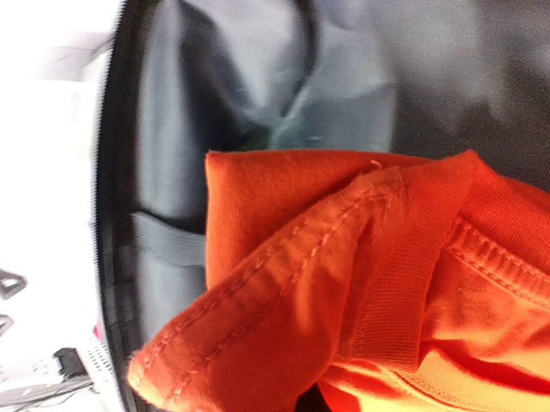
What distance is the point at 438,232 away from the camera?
7.1 centimetres

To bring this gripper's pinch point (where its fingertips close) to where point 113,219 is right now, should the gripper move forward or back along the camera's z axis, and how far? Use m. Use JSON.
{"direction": "forward", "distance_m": 0.054}

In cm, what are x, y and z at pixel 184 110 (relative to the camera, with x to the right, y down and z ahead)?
(-4.3, -4.9, 13.9)

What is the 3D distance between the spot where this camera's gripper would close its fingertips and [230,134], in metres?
0.116

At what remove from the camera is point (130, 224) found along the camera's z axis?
0.152m

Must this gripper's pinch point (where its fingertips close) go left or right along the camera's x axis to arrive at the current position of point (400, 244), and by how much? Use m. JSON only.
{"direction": "right", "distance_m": 0.034}

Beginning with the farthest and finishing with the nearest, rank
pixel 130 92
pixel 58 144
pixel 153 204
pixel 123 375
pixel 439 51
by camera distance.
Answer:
pixel 58 144 > pixel 123 375 > pixel 153 204 > pixel 130 92 > pixel 439 51

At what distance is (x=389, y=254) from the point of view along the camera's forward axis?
0.071 meters

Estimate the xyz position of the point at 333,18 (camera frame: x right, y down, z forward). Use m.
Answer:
(0.034, -0.100, 0.132)

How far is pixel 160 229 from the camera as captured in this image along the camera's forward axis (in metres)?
0.153

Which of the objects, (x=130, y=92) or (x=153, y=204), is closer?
(x=130, y=92)

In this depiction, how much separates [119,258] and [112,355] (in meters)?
0.077

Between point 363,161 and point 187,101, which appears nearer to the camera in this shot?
point 363,161

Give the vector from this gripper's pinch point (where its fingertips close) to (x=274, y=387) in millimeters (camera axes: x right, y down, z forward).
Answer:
(1, -12, -38)

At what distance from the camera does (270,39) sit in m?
0.136

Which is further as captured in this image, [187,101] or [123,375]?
[123,375]

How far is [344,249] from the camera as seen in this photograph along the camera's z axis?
68 millimetres

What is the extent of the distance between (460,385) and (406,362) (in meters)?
0.033

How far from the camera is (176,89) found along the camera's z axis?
134 mm

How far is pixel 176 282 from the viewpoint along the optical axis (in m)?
0.169

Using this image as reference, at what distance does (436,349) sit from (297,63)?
0.499 feet

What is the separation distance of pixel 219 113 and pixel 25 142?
482 millimetres

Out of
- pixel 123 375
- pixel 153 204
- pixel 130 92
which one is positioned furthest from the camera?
pixel 123 375

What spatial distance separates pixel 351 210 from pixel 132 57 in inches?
5.07

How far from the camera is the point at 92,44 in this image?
0.542m

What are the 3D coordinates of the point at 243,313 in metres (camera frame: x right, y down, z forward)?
(-0.006, 0.024, 0.062)

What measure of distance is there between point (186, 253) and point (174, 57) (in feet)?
0.345
